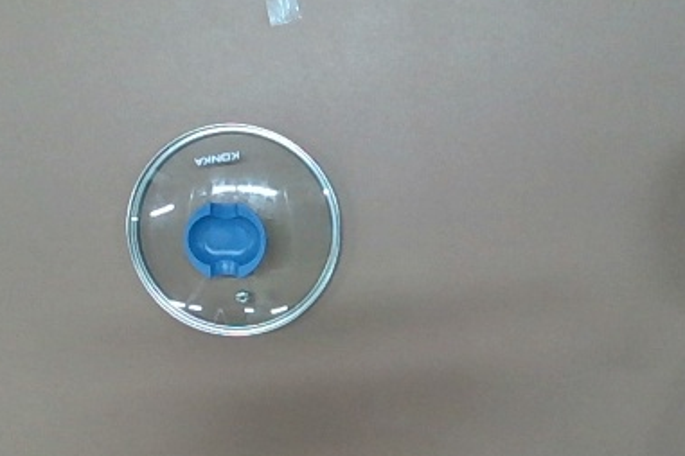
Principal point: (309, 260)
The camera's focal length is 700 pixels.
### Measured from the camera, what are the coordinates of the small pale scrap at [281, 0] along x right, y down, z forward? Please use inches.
(-0.8, -7.9, 21.0)

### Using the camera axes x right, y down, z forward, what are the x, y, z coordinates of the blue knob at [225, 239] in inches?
(-2.4, -0.6, 20.3)

